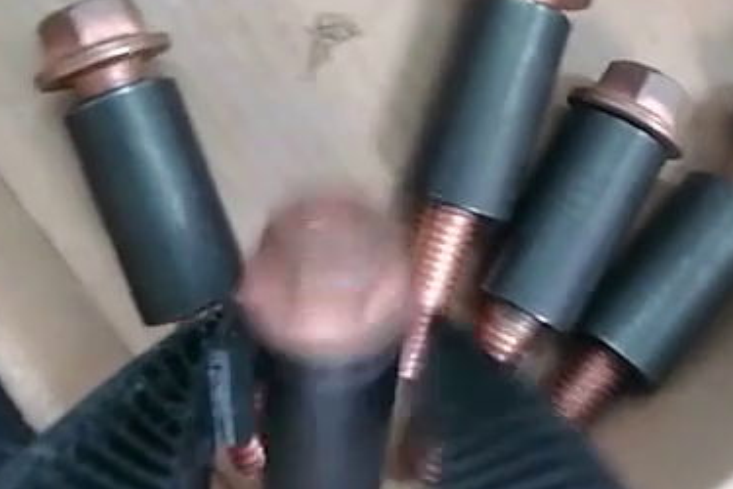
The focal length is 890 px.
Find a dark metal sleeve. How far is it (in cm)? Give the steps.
Position in the image: (153, 188)
Edge pixels: (104, 221), (212, 179)
Apparent size = sqrt((212 - 104)^2 + (221 - 179)^2) = 116 px
True size: about 1.8 cm
Distance from the camera = focal length * true size / apparent size = 890 * 1.8 / 116 = 13.8 cm
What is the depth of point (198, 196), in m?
0.139
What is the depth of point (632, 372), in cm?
15.0
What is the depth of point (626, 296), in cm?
14.9
